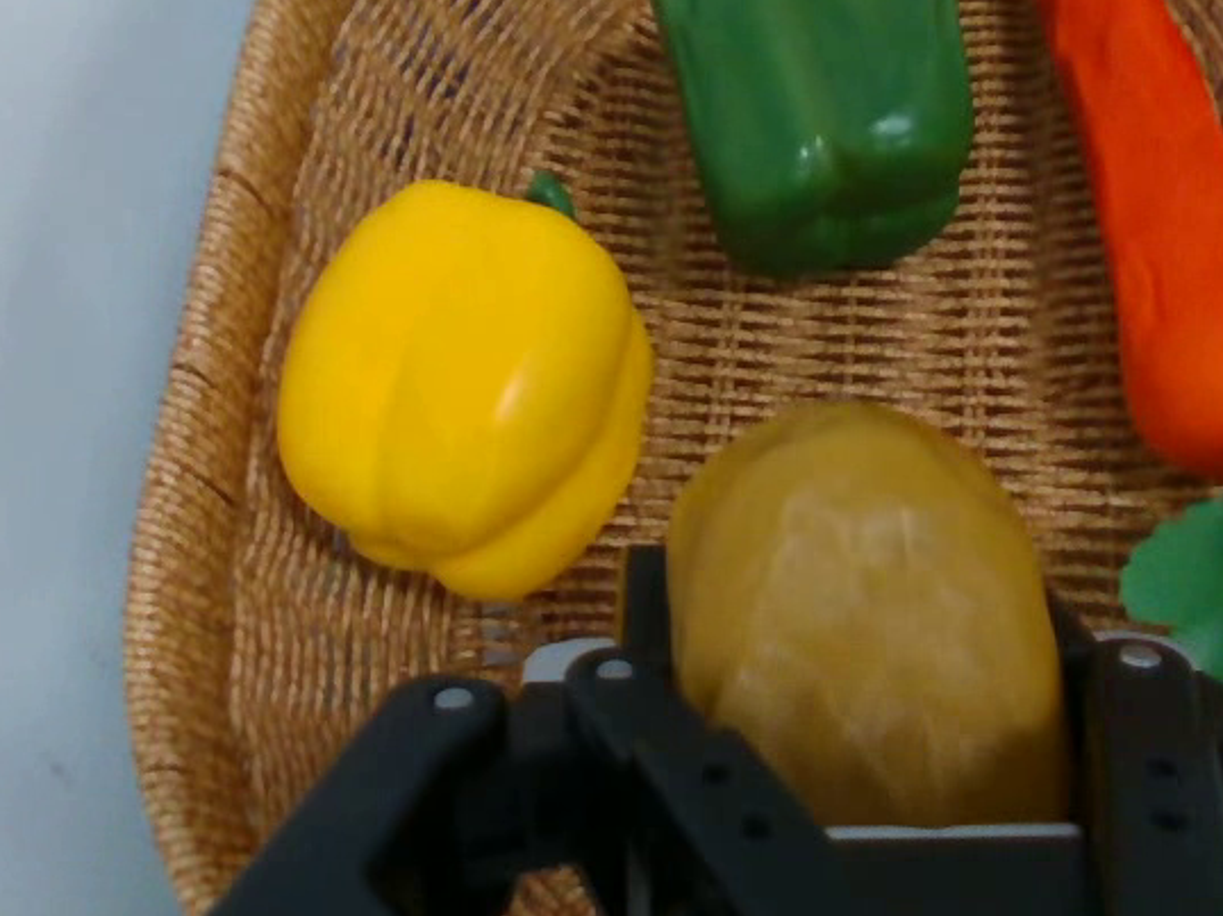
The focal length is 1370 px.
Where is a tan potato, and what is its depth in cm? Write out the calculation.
Position in the image: (867, 610)
Opposite edges: (672, 623), (1049, 607)
Size in pixels = √((1049 - 672)² + (623 - 607)²) = 377 px
True size ≈ 4.2 cm
Distance from the camera = focal length · true size / size in pixels = 1370 · 4.2 / 377 = 15.3 cm
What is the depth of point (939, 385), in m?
0.314
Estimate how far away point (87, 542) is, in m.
0.346
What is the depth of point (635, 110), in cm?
35.0
